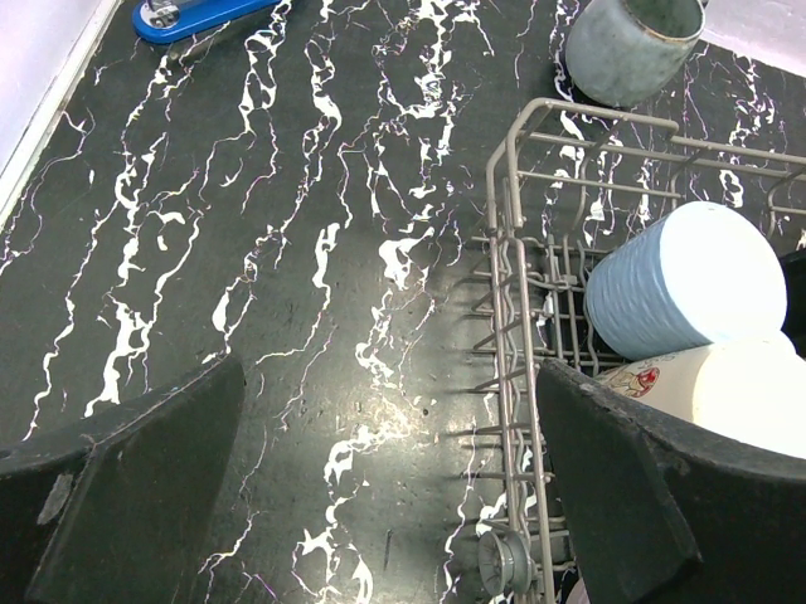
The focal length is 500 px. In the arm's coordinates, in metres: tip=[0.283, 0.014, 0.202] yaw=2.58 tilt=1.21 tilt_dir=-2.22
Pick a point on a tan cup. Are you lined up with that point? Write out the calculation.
Tan cup: at (737, 389)
Going straight down, the gripper lands at: (325, 424)
Offset right in the image ≈ 0.198 m
Offset up in the image ≈ 0.011 m
Image right, in the arm's axes = (cos(yaw), sin(yaw)) = (cos(2.58), sin(2.58)) = (-0.846, 0.533)
Image up, in the arm's axes = (-sin(yaw), cos(yaw)) = (-0.533, -0.846)
Move = offset right * image right + offset up * image up = 0.198 * (-0.846, 0.533) + 0.011 * (-0.533, -0.846) = (-0.173, 0.096) m
New position = tip + move = (0.283, 0.014) + (-0.173, 0.096) = (0.110, 0.110) m
Length of the move = sqrt((-0.173)^2 + 0.096^2) = 0.198 m
Lined up (within 0.02 m)? 0.198 >= 0.02, so no
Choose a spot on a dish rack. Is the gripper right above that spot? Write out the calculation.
Dish rack: at (567, 157)
Going straight down, the gripper lands at: (325, 424)
Offset right in the image ≈ 0.200 m
Offset up in the image ≈ 0.236 m
Image right, in the arm's axes = (cos(yaw), sin(yaw)) = (cos(2.58), sin(2.58)) = (-0.846, 0.533)
Image up, in the arm's axes = (-sin(yaw), cos(yaw)) = (-0.533, -0.846)
Move = offset right * image right + offset up * image up = 0.200 * (-0.846, 0.533) + 0.236 * (-0.533, -0.846) = (-0.295, -0.093) m
New position = tip + move = (0.283, 0.014) + (-0.295, -0.093) = (-0.012, -0.079) m
Length of the move = sqrt((-0.295)^2 + (-0.093)^2) = 0.309 m
Lined up (within 0.02 m)? 0.309 >= 0.02, so no
